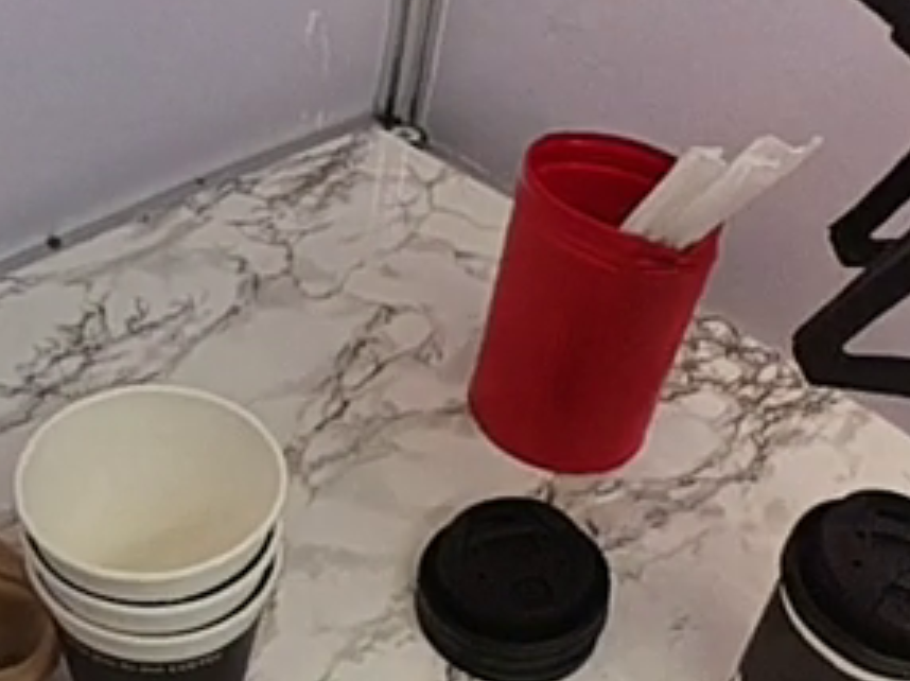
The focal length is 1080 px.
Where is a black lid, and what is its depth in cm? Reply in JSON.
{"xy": [517, 587], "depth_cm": 46.1}
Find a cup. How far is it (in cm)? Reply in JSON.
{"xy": [593, 303], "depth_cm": 50.2}
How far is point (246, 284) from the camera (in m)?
0.674
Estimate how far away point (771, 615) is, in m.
0.403
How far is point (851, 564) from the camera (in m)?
0.370
